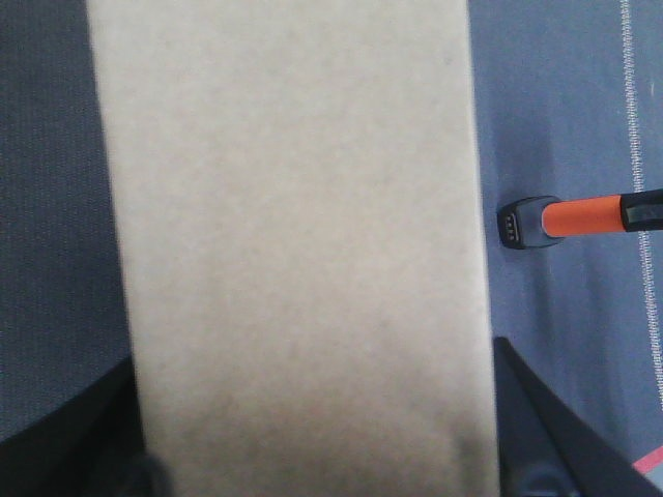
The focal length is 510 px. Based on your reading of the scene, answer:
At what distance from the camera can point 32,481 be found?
6.1 cm

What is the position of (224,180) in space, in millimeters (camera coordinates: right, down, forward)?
(-13, -7, 73)

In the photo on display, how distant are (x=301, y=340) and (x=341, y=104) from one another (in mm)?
34

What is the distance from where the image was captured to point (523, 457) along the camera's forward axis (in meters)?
0.07

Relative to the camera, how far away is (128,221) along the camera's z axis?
73 millimetres

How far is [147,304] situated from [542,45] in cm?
55.4

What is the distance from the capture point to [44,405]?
0.830 feet

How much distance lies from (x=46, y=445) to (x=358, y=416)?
0.04 meters

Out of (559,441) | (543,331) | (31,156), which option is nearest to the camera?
(559,441)

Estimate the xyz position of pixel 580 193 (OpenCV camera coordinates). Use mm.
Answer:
(279, -36, 549)

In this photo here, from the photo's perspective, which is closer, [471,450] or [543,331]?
[471,450]

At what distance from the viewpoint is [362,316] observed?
0.241 ft

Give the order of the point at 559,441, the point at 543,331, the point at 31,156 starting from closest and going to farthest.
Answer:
1. the point at 559,441
2. the point at 31,156
3. the point at 543,331

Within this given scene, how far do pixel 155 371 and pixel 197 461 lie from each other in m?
0.01

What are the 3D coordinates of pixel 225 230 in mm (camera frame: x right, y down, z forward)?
(-13, 0, 73)

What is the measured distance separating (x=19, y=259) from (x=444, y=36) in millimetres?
244

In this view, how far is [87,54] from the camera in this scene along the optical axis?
0.27 metres

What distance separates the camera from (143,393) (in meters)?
0.07

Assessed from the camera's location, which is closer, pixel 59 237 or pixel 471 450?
pixel 471 450

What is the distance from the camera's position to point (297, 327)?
7.3 centimetres

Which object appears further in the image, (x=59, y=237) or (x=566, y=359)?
(x=566, y=359)

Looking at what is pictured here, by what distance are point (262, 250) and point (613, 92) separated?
0.66 metres

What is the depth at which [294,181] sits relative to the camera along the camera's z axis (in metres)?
0.07
